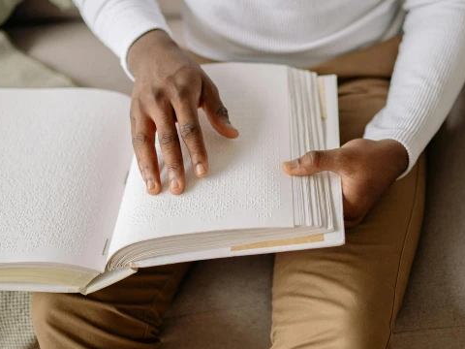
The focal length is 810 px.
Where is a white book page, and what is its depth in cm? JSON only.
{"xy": [230, 166], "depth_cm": 91.4}
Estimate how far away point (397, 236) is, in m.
0.985
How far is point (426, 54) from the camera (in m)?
1.032
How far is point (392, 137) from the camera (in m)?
0.972
